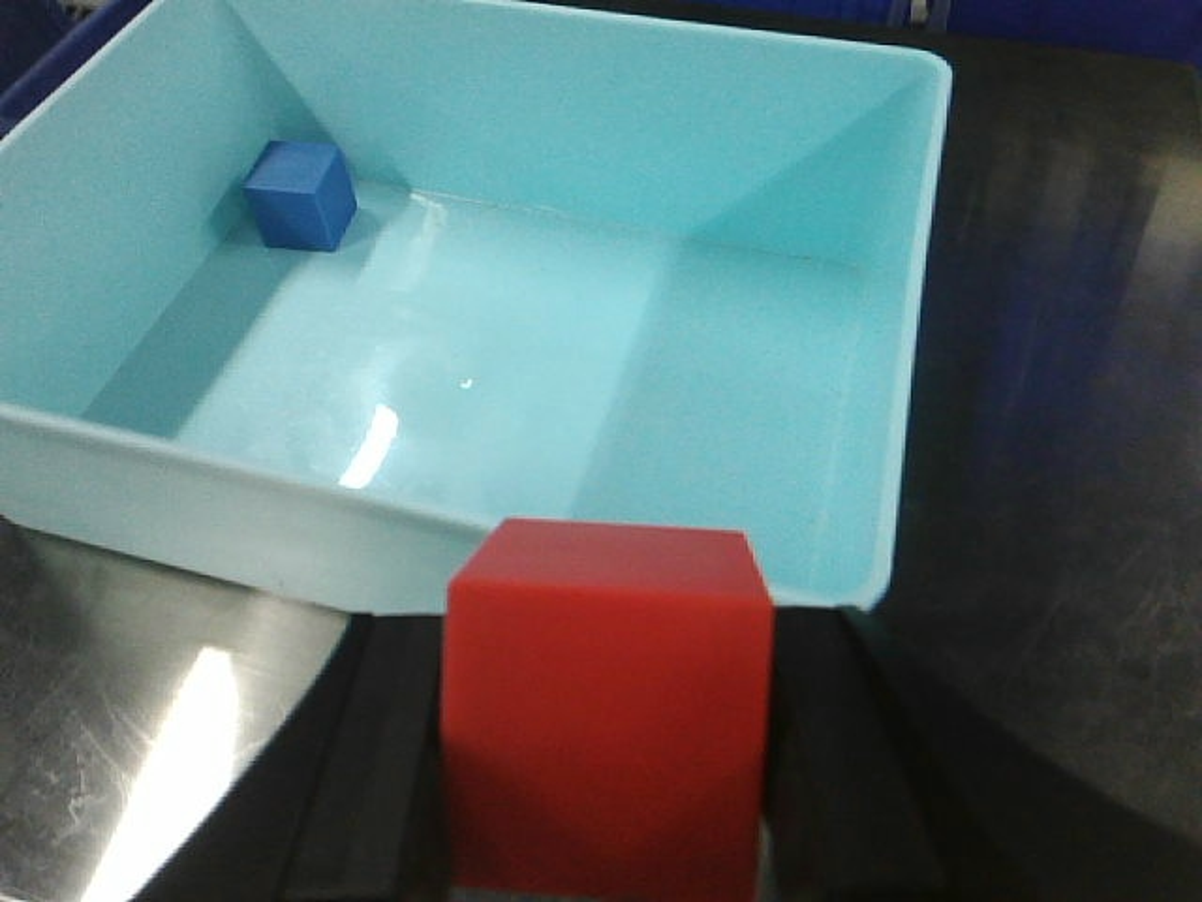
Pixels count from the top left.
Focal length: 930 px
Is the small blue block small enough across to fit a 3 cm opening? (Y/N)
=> N
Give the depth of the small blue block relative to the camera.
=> about 41.6 cm
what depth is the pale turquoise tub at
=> about 39.6 cm
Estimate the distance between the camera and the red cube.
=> about 9.4 cm
